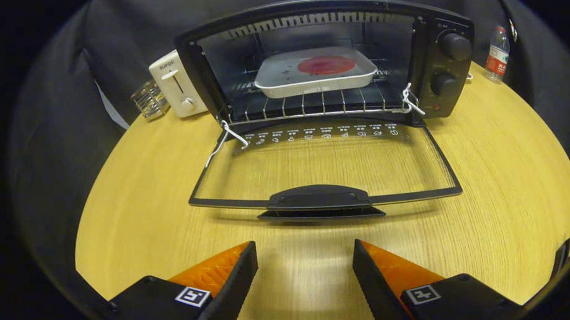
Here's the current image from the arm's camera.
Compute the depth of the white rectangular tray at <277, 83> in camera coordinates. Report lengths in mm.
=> ~225 mm
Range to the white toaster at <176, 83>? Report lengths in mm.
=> ~303 mm
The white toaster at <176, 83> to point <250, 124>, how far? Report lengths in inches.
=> ~7.5 in
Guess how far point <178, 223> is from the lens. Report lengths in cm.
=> ~22.4 cm
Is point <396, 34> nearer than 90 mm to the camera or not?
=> no
